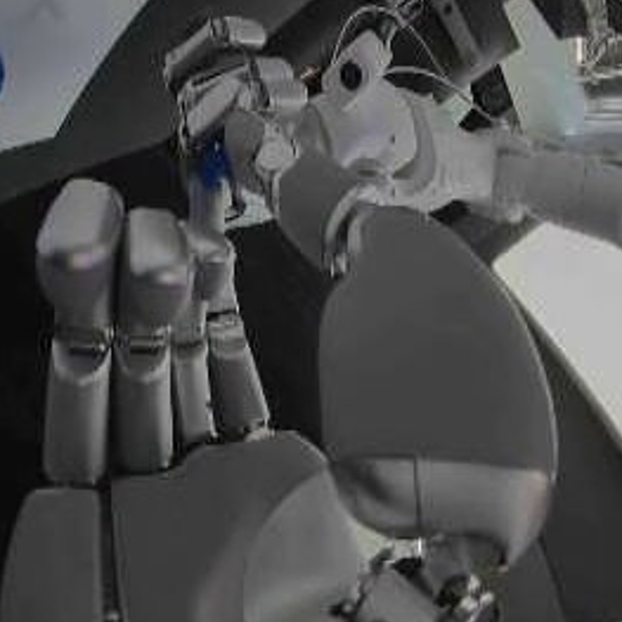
Q1. how far away is the point at column 258, row 1 from the camera in this shot
1) 7 cm
2) 38 cm
3) 12 cm
4) 21 cm
A1. 2)

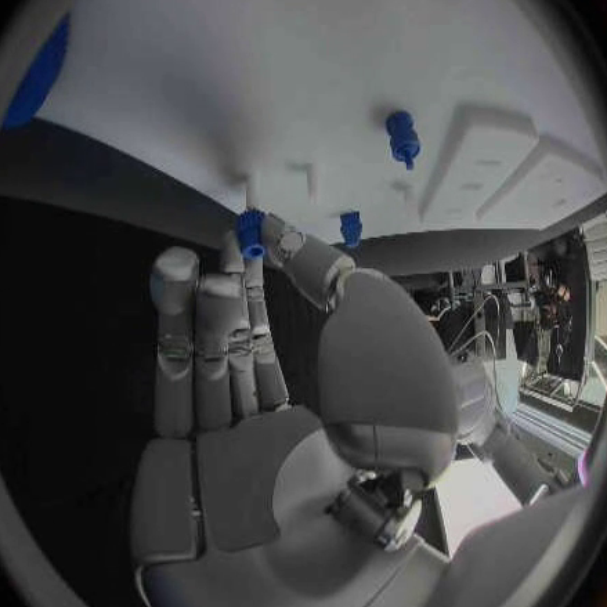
Q2. how far away is the point at column 278, row 199 from the camera in this shot
1) 24 cm
2) 14 cm
A2. 2)

